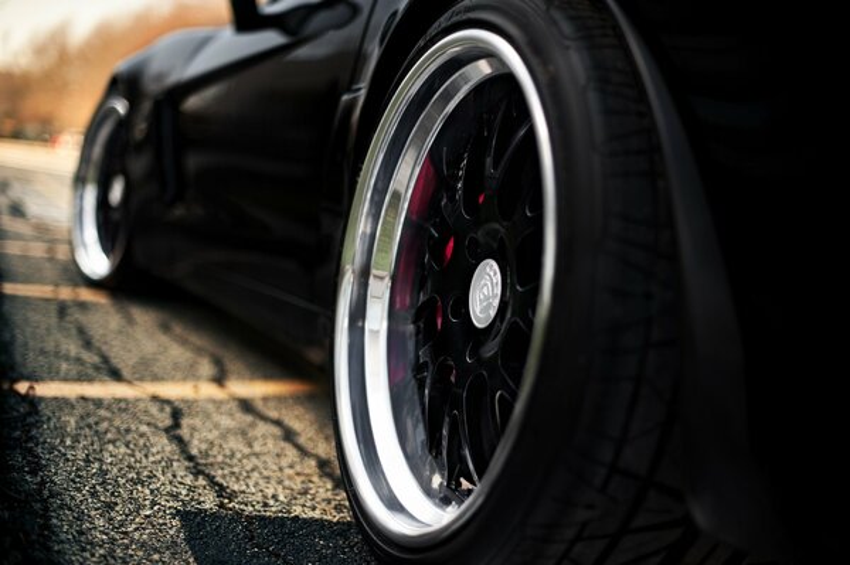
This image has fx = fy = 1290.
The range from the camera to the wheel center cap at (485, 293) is 1209 millimeters.
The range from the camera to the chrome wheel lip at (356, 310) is 1348 millimeters.
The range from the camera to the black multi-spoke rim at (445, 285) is 1282 millimeters.
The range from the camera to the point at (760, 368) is 958 millimeters.
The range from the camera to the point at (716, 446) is 952 millimeters.
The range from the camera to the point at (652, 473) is 981 millimeters.
